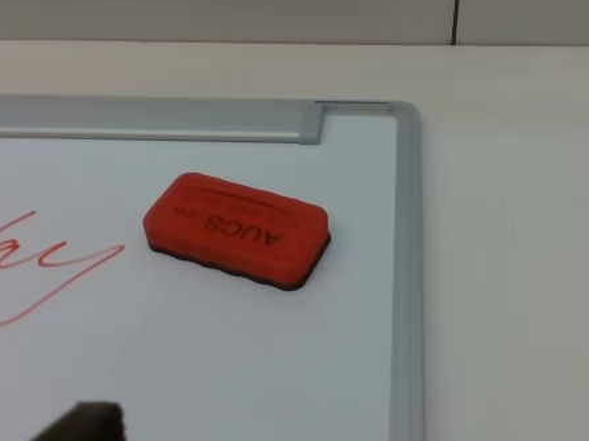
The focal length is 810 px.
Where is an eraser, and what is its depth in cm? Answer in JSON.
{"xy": [262, 235], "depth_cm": 45.7}
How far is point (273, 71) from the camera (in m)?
0.607
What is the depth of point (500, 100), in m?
0.583
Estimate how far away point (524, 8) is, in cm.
62.7
